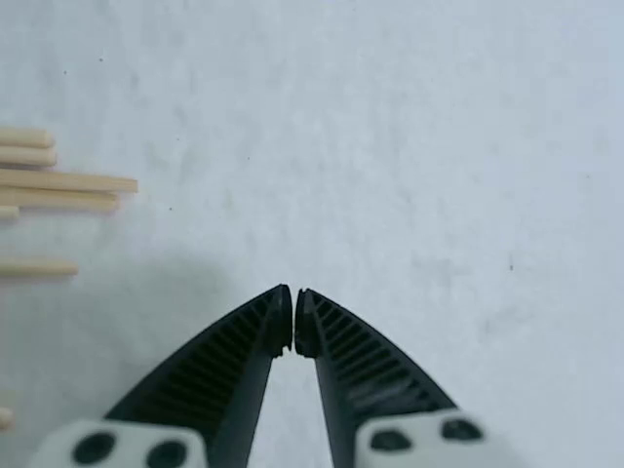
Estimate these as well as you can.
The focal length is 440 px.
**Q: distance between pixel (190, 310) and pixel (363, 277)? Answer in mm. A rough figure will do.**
65 mm.

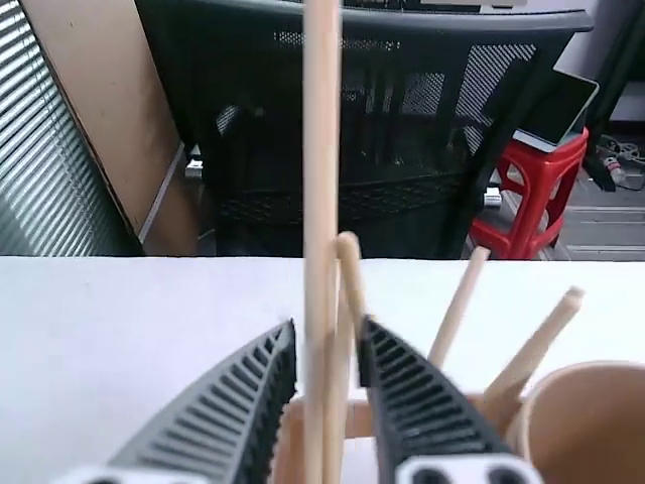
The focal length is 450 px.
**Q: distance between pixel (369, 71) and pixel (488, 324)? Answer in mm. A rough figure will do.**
323 mm.

